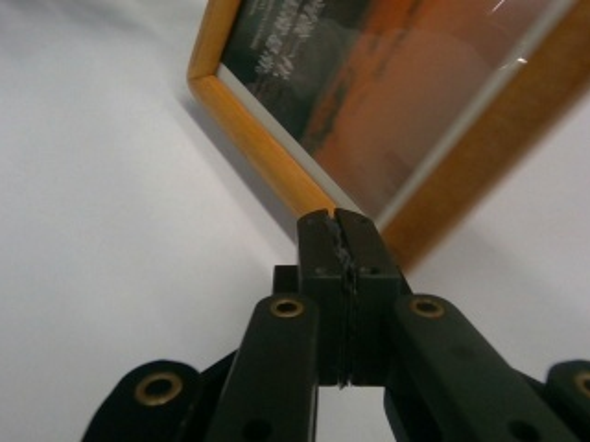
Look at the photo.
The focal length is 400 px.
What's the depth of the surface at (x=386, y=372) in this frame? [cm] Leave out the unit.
7.4

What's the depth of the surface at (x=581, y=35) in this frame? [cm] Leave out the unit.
8.0

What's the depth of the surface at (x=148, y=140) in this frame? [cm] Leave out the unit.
16.5

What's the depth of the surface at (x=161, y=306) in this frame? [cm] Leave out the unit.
12.9

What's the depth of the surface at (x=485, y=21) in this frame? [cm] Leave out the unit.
9.4

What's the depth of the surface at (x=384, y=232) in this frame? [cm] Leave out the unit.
10.7

